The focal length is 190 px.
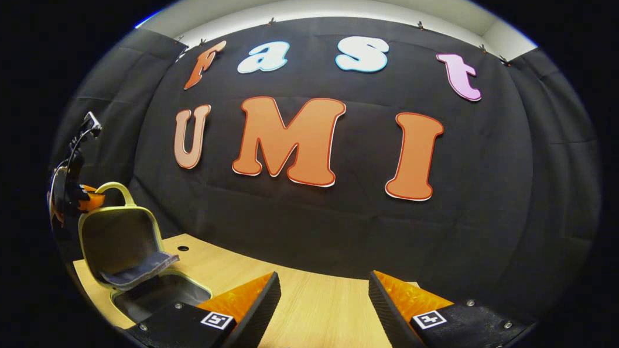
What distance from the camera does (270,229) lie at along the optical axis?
2.139 ft

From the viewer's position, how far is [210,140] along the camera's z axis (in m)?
0.715

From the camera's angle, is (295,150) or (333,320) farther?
(295,150)

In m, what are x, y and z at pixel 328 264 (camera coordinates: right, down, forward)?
(0.064, 0.368, 0.605)

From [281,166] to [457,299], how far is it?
981mm

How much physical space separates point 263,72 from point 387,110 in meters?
0.521

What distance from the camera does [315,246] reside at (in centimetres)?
61.3

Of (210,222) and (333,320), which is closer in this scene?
(333,320)

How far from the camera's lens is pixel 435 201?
50.4 cm

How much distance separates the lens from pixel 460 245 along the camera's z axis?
467 mm

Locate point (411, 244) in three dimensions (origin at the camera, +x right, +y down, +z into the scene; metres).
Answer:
(0.347, 0.264, 0.526)

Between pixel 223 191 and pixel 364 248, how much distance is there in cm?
58.3

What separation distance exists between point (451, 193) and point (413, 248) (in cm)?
25.5

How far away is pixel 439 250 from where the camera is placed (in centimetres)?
49.5

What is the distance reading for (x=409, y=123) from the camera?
0.522 m

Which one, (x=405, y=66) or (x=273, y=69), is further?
(x=273, y=69)

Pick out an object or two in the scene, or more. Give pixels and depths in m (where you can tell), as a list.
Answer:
- table (326, 303): 0.445 m
- suitcase (121, 251)

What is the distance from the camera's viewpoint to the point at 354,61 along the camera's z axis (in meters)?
0.566
